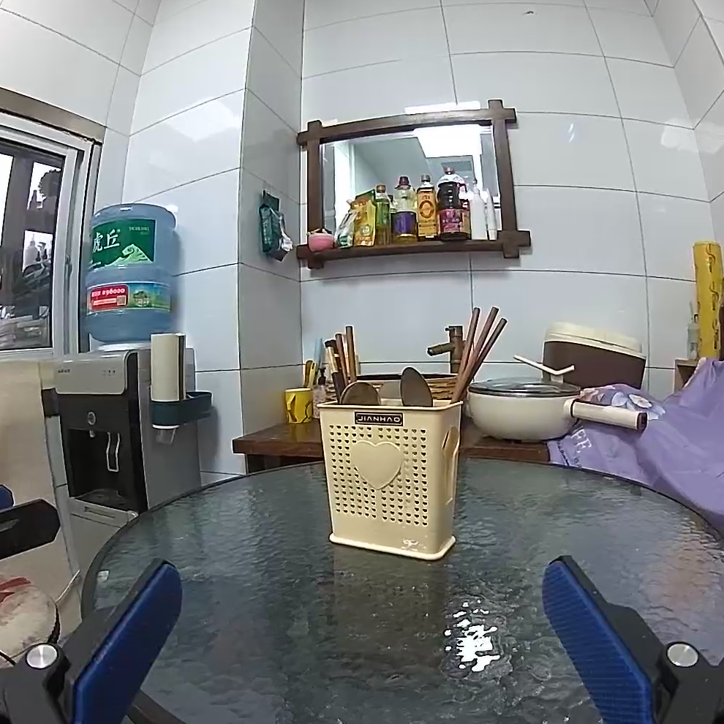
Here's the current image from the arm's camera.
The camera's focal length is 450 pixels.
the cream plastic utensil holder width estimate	13.7 centimeters
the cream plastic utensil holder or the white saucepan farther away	The white saucepan
